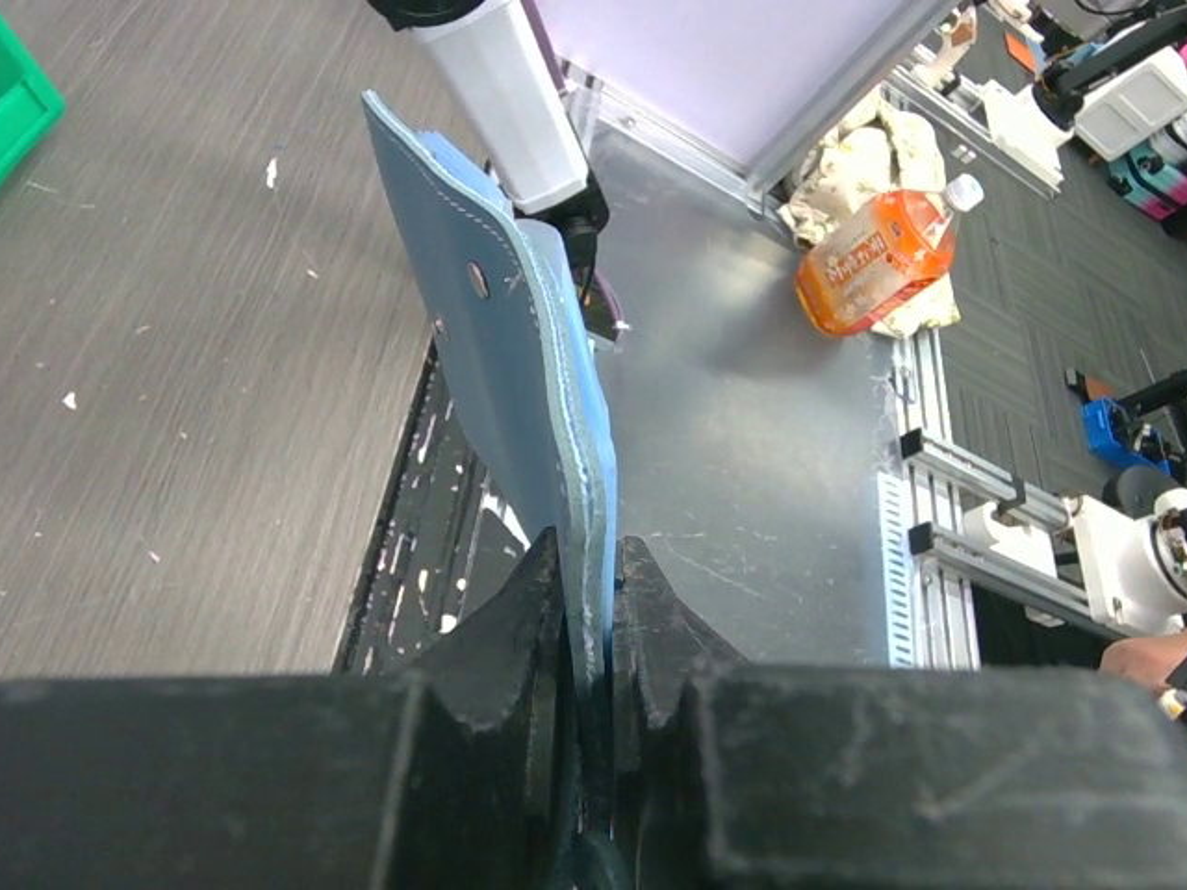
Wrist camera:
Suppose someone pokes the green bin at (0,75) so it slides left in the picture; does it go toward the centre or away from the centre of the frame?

Away from the centre

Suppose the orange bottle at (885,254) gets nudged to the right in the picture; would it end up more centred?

No

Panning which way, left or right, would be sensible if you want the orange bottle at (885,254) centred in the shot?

Right

